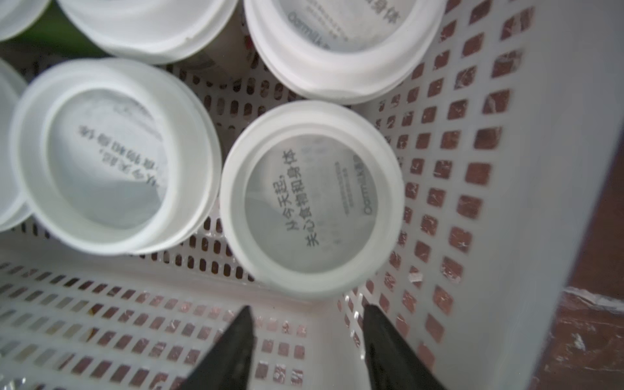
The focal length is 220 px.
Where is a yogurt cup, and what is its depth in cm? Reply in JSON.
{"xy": [313, 205], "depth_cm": 8.8}
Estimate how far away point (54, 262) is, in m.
0.167
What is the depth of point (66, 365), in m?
0.115
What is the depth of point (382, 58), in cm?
7.3
